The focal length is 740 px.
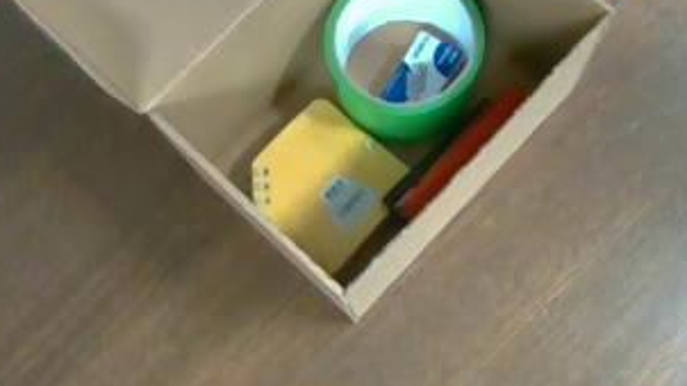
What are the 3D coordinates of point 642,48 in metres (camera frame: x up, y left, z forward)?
(0.089, -0.185, 0.454)

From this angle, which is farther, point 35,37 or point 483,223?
point 35,37

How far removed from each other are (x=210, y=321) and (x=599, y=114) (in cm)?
26.3

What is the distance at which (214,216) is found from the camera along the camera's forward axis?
1.472ft

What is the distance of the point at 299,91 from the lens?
46.1cm

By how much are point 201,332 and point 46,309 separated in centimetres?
9.6

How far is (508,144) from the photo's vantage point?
402mm

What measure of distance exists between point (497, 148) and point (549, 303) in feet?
0.325

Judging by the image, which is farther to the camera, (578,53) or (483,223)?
(483,223)

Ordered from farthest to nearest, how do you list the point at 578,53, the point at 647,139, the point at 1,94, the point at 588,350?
the point at 1,94, the point at 647,139, the point at 588,350, the point at 578,53

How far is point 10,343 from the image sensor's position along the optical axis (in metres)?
0.439

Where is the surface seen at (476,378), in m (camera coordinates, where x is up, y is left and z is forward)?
(-0.105, -0.075, 0.409)

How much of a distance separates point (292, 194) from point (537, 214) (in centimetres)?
14.4

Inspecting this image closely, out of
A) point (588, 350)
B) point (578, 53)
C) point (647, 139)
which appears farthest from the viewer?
point (647, 139)

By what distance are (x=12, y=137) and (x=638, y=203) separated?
0.387 meters

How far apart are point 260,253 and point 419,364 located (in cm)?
11.4

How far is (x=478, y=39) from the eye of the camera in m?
0.415

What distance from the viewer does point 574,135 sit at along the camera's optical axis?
44.3 cm

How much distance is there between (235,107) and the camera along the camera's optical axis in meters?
0.428

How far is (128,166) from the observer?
0.463m

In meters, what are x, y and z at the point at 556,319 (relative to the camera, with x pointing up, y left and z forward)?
(-0.072, -0.122, 0.414)

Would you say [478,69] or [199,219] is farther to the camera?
[199,219]

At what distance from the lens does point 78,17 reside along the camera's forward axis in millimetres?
376
